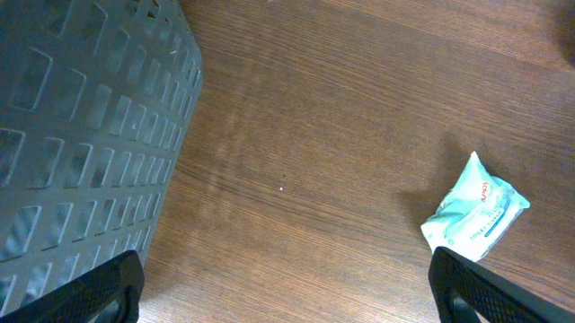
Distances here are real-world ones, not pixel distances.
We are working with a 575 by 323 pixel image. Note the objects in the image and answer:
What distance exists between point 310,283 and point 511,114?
12.38 inches

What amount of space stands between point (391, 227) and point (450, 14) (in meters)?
0.277

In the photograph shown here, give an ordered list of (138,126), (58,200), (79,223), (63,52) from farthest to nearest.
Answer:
(138,126), (79,223), (58,200), (63,52)

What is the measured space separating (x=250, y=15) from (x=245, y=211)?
9.92 inches

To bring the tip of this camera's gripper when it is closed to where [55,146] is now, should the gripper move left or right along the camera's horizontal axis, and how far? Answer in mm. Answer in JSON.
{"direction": "left", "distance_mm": 127}

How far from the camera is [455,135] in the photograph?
13.71 inches

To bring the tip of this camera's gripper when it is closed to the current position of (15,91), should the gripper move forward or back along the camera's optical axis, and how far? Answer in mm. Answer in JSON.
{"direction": "forward", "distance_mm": 32}

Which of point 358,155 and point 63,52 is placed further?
point 358,155

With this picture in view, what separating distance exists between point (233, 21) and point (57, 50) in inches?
10.80

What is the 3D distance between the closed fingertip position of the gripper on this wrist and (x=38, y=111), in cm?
14.3

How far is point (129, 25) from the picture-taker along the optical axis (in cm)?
19.2

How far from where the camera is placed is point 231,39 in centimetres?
37.7

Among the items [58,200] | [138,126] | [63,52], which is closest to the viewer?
[63,52]

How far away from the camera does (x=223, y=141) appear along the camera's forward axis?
36.3cm

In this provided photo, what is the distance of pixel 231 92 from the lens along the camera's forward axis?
369 millimetres

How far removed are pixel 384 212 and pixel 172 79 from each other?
0.272 m

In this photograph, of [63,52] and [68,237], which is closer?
[63,52]

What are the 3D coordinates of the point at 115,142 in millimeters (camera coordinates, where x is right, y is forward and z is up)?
(-129, 214, 15)

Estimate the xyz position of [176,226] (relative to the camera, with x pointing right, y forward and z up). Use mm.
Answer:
(-137, 354, -78)

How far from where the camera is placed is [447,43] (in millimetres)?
361

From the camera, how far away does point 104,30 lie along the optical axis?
0.170 meters

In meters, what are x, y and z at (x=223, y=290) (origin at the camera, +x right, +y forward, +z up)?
(-0.078, 0.343, -0.151)

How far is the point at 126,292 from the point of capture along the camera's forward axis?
3.36 inches

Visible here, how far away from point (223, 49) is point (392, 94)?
0.726 ft

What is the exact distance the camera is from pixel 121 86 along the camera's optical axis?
0.202 m

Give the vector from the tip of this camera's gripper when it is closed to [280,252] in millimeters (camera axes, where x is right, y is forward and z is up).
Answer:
(-9, 249, -73)

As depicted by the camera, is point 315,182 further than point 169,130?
Yes
